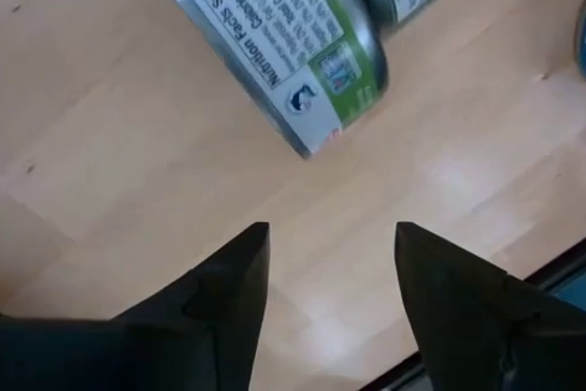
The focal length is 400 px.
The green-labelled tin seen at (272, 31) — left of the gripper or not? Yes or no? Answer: Yes.
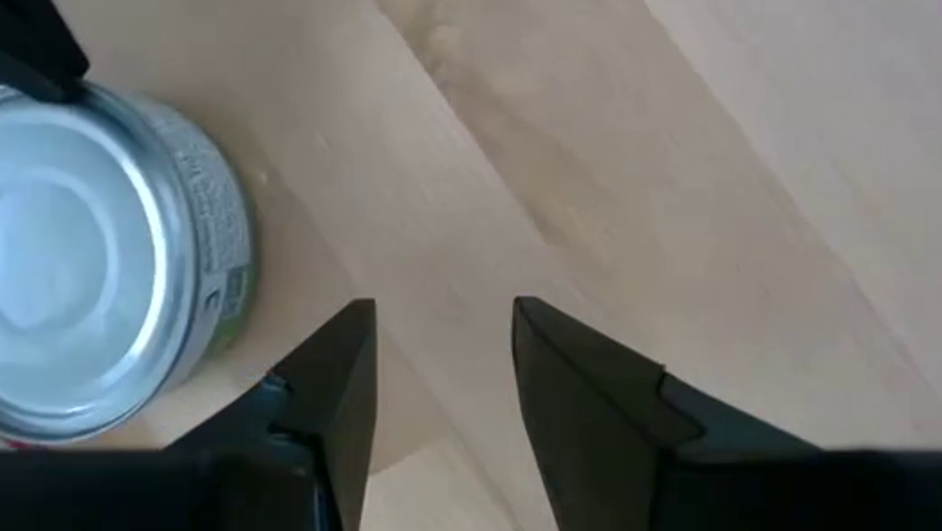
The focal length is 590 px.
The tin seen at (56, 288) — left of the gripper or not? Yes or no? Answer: Yes.
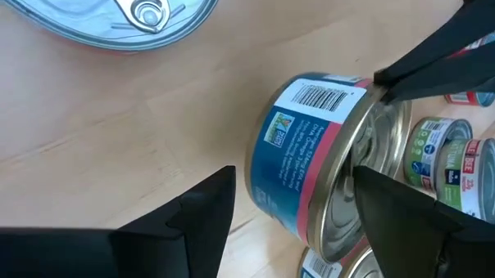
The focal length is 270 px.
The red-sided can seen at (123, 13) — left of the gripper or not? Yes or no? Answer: Yes.
